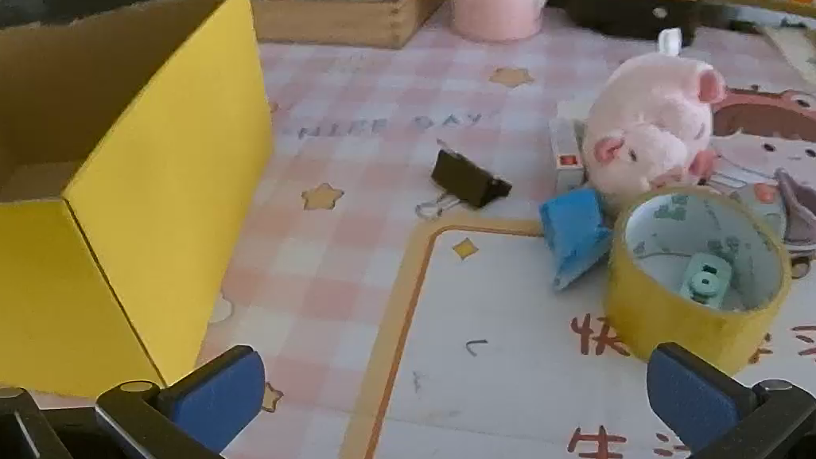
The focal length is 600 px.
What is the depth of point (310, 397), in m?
0.238
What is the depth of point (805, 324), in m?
0.261
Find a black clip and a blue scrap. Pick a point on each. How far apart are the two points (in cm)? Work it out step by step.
Black clip: pixel (466, 178), depth ~ 33.8 cm
Blue scrap: pixel (570, 226), depth ~ 29.3 cm
Gap in the image plane ~ 5.8 cm
Depth gap = 33.8 - 29.3 = 4.5 cm
Total distance = sqrt(gap in the image plane**2 + depth gap**2) = sqrt(5.8**2 + 4.5**2) = 7.3 cm
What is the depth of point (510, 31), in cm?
51.7
